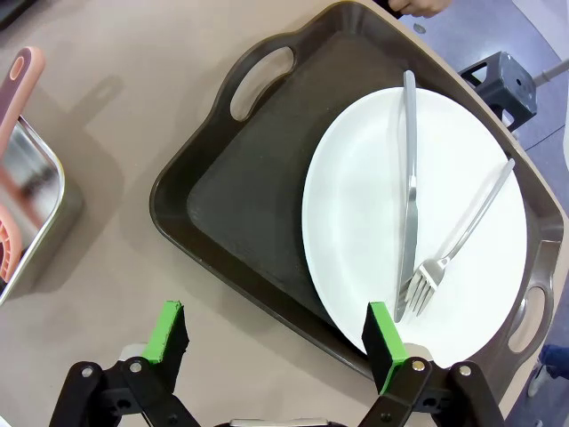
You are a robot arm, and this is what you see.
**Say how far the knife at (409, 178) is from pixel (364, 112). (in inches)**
3 in or so.

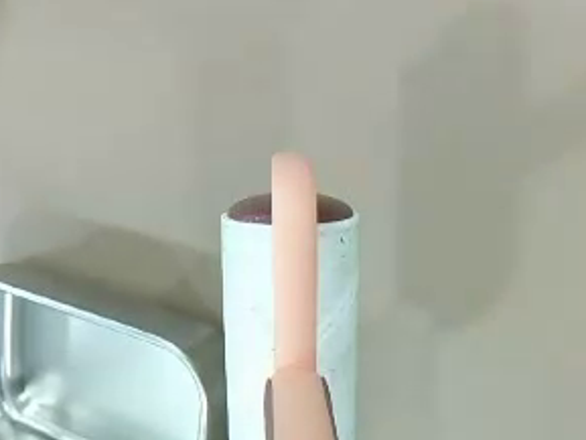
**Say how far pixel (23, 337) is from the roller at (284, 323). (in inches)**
12 in or so.

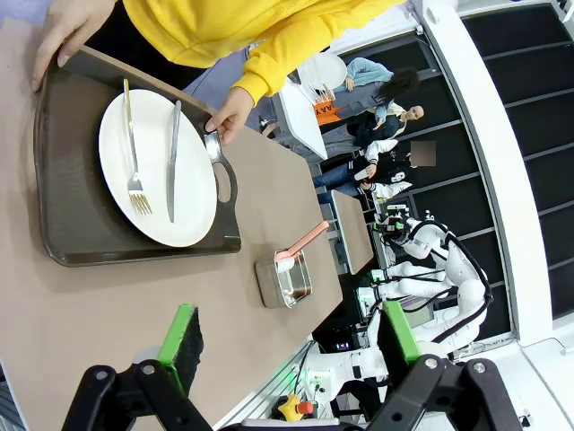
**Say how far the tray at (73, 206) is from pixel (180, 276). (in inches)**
8 in or so.

